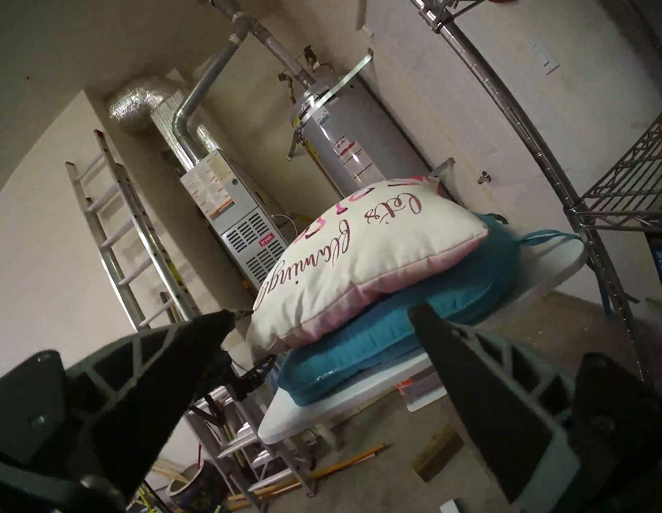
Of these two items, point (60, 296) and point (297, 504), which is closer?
point (297, 504)

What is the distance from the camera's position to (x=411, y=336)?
0.43 meters

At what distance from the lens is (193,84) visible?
8.113 ft

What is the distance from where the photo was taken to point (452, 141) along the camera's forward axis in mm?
1679

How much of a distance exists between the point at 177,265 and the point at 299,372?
5.740ft

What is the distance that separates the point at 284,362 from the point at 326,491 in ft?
4.83

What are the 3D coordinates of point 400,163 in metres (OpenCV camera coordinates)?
(0.504, -0.666, 2.075)

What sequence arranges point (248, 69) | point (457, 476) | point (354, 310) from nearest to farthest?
point (354, 310), point (457, 476), point (248, 69)

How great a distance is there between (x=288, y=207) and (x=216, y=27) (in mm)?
1729

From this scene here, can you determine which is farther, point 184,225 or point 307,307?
point 184,225

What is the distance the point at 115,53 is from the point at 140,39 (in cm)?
22.5

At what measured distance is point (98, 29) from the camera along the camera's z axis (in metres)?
1.51

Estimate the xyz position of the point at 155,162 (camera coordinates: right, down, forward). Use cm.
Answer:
(-151.5, -81.0, 235.2)

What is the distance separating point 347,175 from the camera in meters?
2.13

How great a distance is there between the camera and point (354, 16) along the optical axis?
1.55 meters

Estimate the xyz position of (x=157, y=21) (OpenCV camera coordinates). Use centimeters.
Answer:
(-131.1, -176.9, 180.1)

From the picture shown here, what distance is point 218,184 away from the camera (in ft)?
6.39

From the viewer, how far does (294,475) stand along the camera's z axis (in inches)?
64.45

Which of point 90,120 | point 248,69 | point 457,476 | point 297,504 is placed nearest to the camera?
point 457,476

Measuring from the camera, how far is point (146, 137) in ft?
7.99

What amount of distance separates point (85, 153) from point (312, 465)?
2.69 m

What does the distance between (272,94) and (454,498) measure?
3.06m

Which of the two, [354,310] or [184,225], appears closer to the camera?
[354,310]
